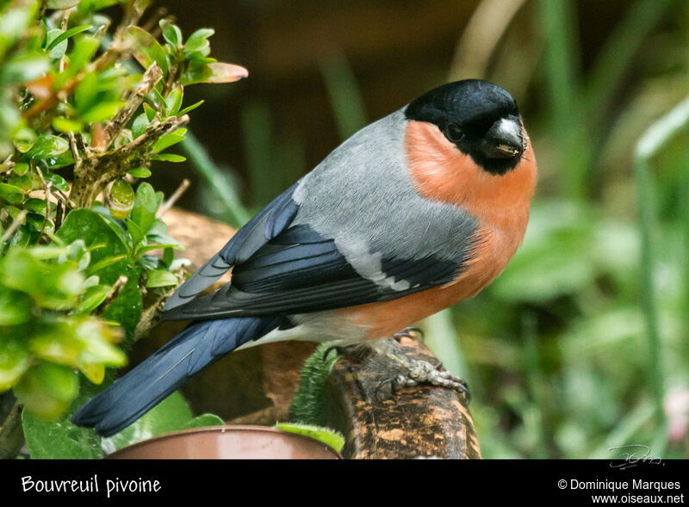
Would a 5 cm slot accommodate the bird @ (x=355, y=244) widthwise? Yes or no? No
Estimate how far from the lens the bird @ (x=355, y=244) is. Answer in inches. 13.7 in
